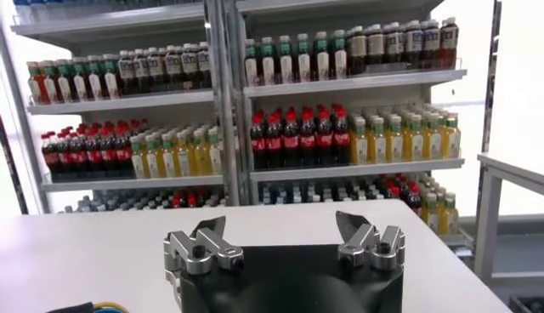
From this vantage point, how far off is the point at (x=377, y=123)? 114 cm
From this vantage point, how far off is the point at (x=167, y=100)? 120 cm
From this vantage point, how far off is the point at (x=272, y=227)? 58 cm
